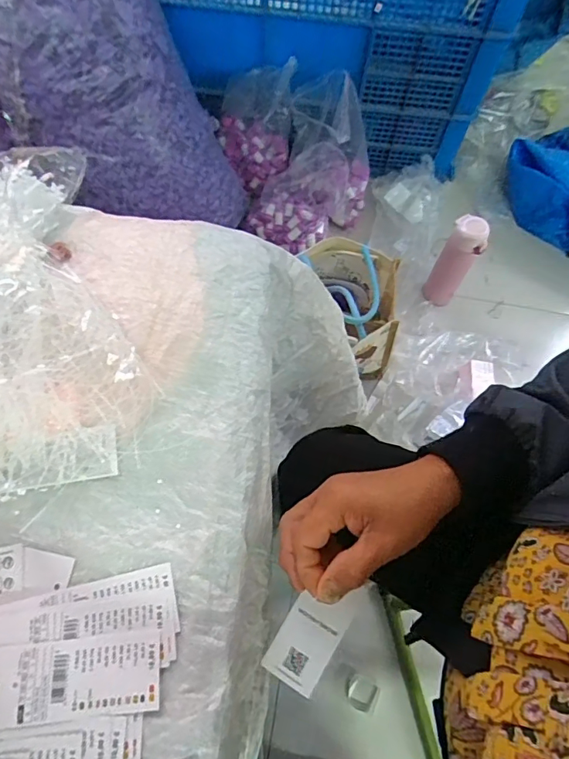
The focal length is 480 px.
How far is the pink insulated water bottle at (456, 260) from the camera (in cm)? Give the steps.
Opposite edges: (479, 217), (435, 306)
Actual size ≈ 19.7 cm
Apparent size = sqrt((479 - 435)^2 + (306 - 217)^2) = 99 px
Depth = focal length * actual size / apparent size = 480 * 19.7 / 99 = 95.5 cm
